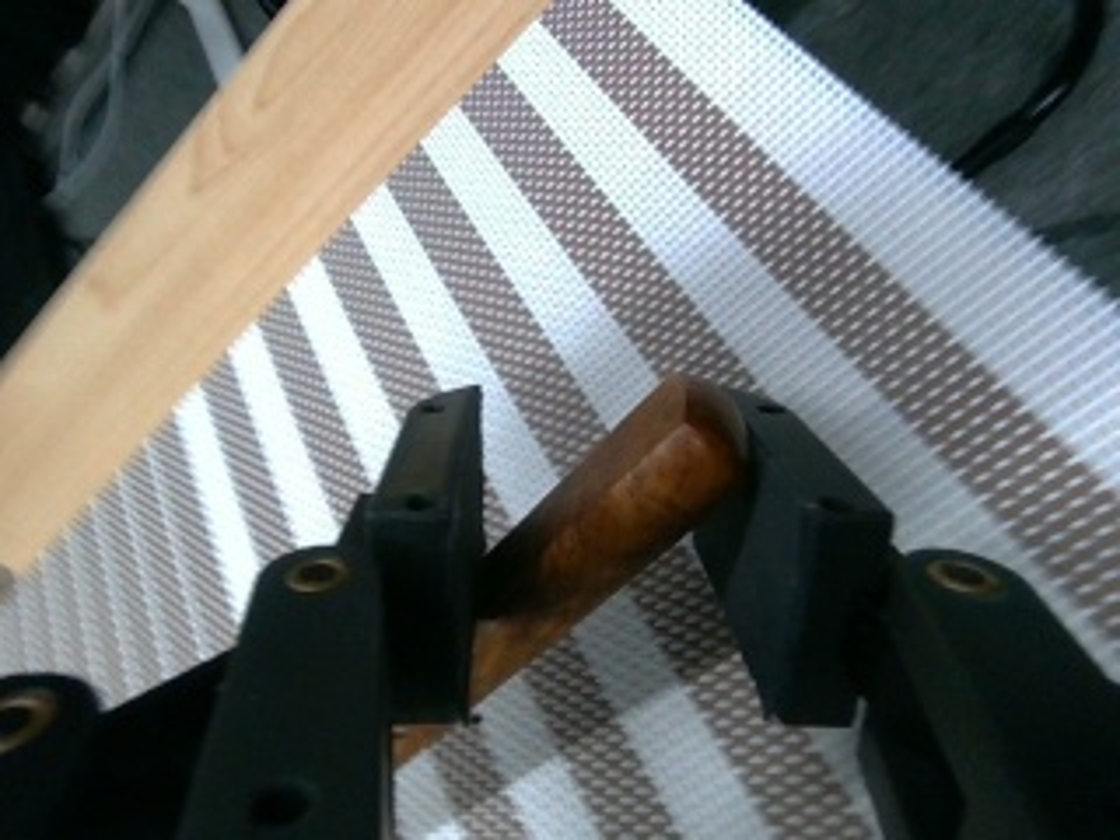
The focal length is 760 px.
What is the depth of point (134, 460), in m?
0.20
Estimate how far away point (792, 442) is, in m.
0.08
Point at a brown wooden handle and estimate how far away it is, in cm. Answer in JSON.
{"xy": [663, 463], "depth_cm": 8.1}
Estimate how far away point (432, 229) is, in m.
0.15
